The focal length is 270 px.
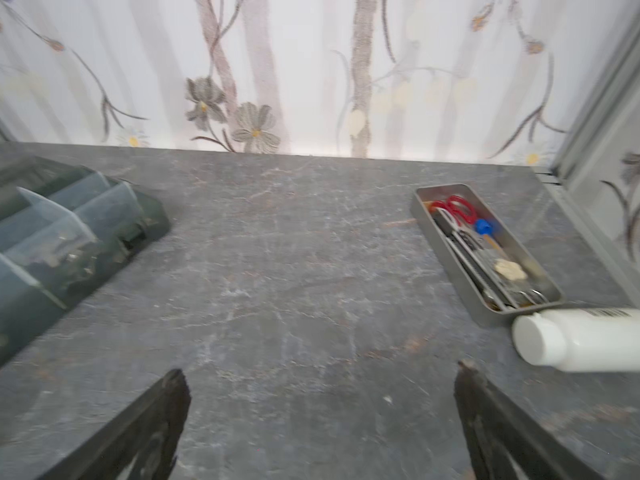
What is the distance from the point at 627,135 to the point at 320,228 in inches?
19.26

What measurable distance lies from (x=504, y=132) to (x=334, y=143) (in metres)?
0.32

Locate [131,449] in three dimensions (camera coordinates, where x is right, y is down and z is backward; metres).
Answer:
(-0.048, 0.049, -0.070)

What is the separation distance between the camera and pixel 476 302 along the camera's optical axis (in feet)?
0.93

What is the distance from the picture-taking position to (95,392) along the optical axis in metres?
0.25

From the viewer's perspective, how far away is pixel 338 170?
49.6 cm

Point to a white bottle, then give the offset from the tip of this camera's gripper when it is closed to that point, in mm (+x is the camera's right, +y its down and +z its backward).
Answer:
(600, 341), offset (237, 33, -134)

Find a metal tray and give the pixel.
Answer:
[421,208]

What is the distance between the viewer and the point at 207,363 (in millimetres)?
269

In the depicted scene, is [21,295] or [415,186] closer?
[21,295]

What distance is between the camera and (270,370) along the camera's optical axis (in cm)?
26.3

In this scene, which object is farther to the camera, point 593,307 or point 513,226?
point 513,226

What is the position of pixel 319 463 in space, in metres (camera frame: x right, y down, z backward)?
(-0.001, 0.162, -0.217)

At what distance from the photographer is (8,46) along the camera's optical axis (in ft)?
1.64

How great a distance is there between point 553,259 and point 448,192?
5.97 inches

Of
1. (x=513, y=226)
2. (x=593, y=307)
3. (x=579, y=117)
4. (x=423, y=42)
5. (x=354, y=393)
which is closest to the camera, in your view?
(x=354, y=393)

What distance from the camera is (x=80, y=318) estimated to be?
30.4 cm

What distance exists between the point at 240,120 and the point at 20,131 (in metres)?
0.53

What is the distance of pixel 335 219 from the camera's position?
15.95 inches
